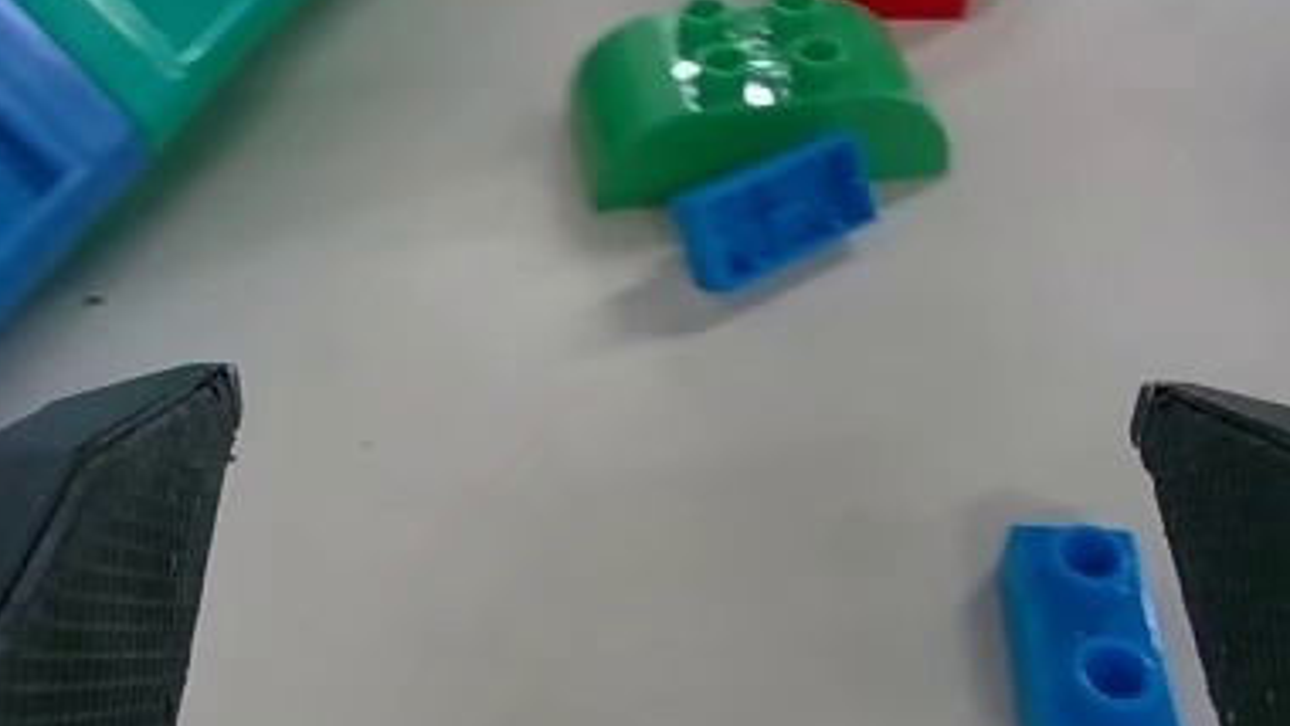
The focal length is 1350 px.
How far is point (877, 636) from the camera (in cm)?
16.6
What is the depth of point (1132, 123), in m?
0.236
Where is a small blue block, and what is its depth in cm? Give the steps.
Pixel: (1091, 690)
Opposite edges: (1014, 671), (1159, 652)
Span in pixels = sqrt((1159 - 1014)**2 + (671 - 652)**2) = 146 px
Real span ~ 1.7 cm
Depth = focal length * real span / span in pixels = 1350 * 1.7 / 146 = 15.7 cm
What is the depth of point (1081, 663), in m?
0.153
